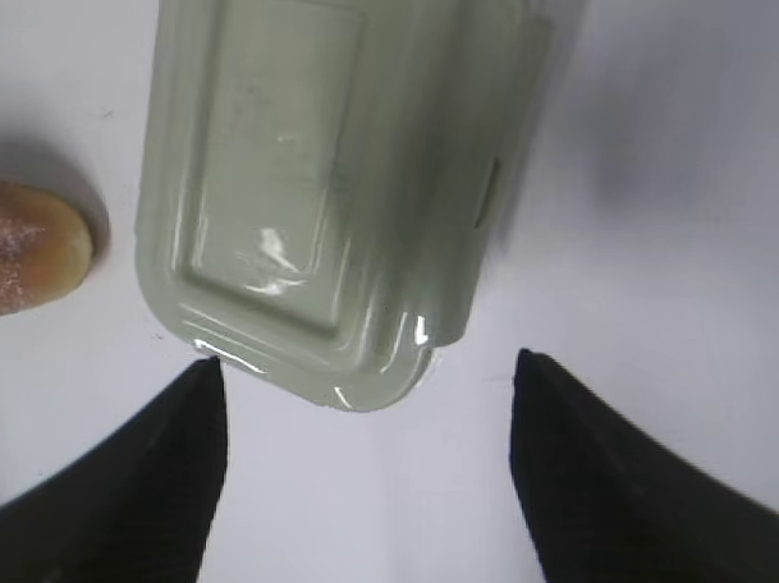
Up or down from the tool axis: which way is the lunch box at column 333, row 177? Up.
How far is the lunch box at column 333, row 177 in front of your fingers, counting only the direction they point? 0.056 m.
